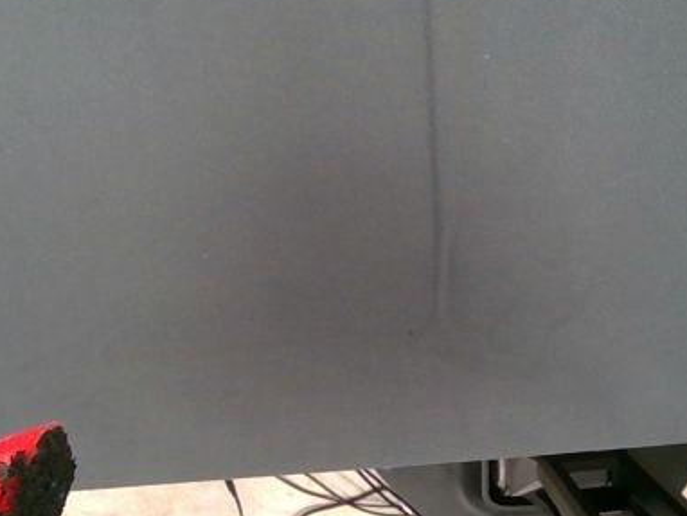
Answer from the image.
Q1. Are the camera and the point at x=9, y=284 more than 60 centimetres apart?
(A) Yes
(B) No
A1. (B)

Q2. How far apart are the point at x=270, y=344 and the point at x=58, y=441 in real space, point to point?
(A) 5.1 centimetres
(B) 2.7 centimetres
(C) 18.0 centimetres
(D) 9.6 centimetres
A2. (C)

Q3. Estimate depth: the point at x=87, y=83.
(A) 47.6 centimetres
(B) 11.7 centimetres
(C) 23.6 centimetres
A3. (C)

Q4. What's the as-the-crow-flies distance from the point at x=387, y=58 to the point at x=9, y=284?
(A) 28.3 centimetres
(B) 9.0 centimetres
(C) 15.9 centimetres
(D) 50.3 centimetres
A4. (C)

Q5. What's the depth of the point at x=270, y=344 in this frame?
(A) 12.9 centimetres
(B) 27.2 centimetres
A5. (B)

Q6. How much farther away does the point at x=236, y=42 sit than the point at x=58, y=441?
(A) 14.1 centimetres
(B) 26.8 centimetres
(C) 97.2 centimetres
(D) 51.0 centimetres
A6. (A)

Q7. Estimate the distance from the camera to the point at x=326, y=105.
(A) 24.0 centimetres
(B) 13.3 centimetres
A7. (A)

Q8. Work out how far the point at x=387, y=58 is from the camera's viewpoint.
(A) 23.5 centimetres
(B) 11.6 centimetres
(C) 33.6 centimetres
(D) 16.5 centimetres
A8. (A)

